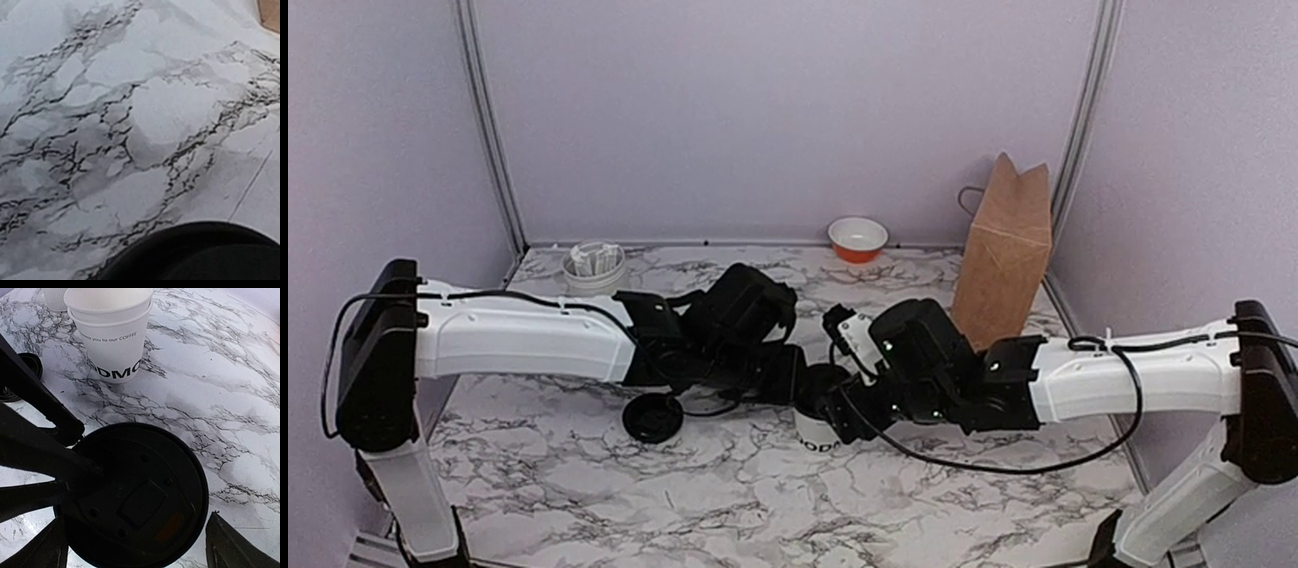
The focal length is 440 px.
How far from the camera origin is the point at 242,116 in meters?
0.290

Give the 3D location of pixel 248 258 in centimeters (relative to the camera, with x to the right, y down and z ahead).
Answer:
(2.8, 3.0, 10.9)

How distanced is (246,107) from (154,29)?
0.267 feet

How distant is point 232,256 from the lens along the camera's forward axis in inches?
4.23

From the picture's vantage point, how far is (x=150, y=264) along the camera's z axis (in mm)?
109

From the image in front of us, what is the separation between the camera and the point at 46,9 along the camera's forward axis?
0.869 ft

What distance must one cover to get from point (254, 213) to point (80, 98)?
126 mm

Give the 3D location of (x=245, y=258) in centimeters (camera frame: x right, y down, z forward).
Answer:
(2.7, 3.0, 10.8)

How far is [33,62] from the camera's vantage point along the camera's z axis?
247mm

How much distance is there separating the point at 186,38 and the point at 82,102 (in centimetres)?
9.5

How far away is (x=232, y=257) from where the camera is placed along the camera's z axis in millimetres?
107

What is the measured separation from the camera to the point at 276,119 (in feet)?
0.991

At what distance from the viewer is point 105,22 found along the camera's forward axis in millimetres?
277

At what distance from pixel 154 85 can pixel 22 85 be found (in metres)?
0.081

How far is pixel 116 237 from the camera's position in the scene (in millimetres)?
224

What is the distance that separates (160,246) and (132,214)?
0.119 m

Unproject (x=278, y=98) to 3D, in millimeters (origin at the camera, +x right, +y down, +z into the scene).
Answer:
(100, -32, 311)

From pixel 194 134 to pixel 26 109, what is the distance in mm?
102
